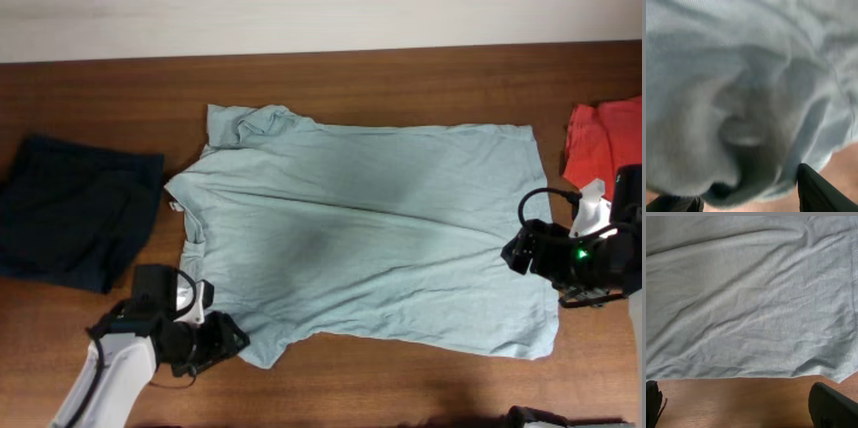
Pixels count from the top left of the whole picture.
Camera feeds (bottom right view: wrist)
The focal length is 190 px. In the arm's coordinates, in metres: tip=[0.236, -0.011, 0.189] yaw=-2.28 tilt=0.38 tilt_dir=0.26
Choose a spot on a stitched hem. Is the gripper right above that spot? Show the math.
Stitched hem: pixel (856, 292)
Where the gripper would land: (778, 318)
Offset right in the picture: about 0.096 m
Offset up in the picture: about 0.040 m
Picture right, in the arm's axes = (cos(yaw), sin(yaw)) = (cos(-2.28), sin(-2.28)) = (-0.651, -0.759)
Picture up, in the arm's axes = (-sin(yaw), cos(yaw)) = (0.759, -0.651)
Move = offset right * picture right + offset up * picture up = 0.096 * (-0.651, -0.759) + 0.040 * (0.759, -0.651) = (-0.032, -0.099) m
Target = tip + move = (0.236, -0.011) + (-0.032, -0.099) = (0.204, -0.110) m
Distance to move = sqrt((-0.032)^2 + (-0.099)^2) = 0.104 m
Lined up (within 0.02 m)? 0.104 >= 0.02, so no
